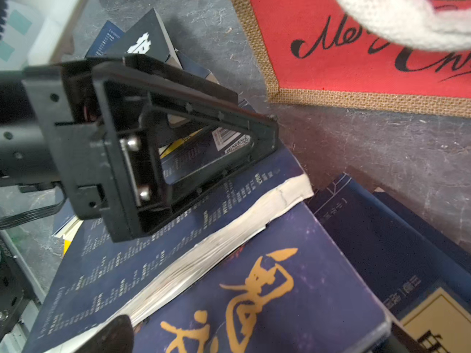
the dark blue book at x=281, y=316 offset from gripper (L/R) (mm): right: 11
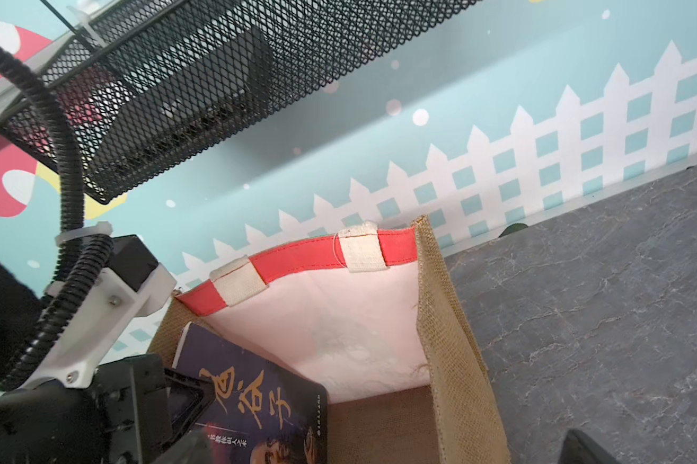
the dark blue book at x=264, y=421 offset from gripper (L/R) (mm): left: 116
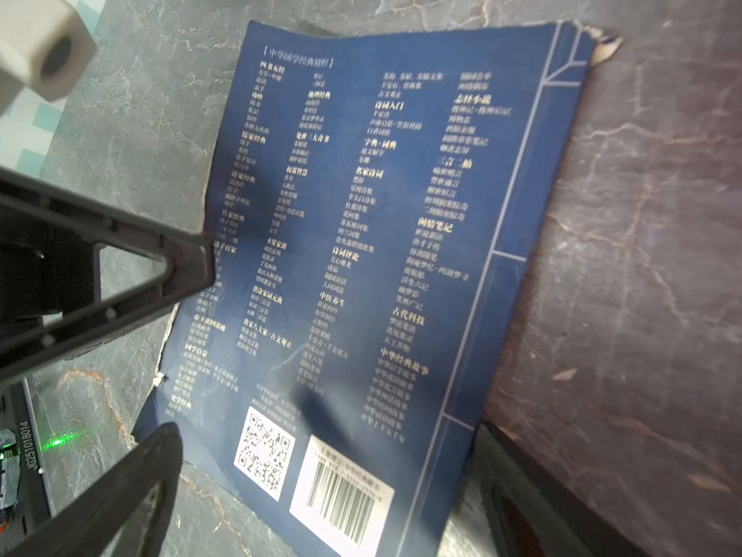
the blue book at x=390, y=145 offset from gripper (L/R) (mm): right: 24
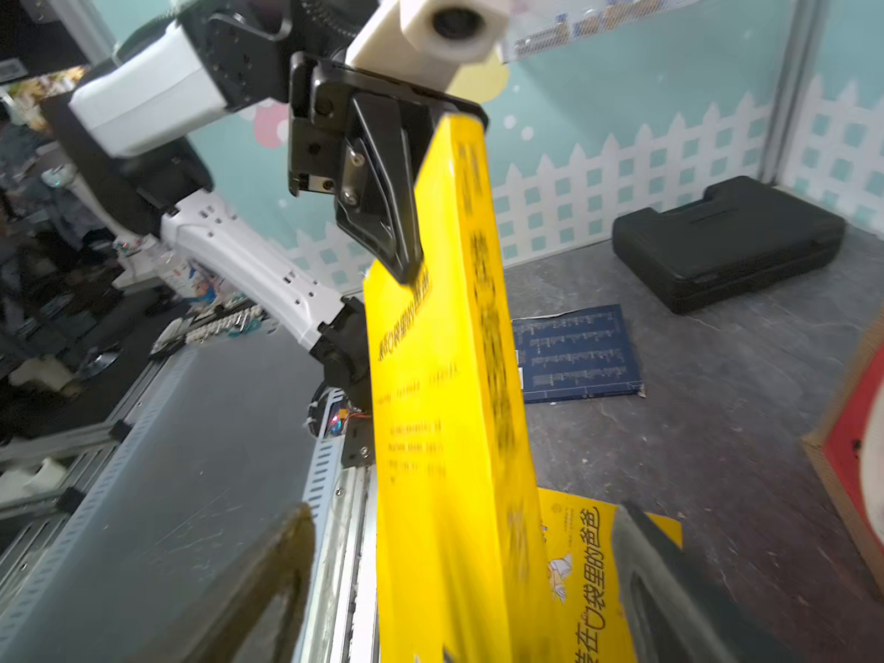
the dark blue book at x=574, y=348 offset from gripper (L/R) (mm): right: 147
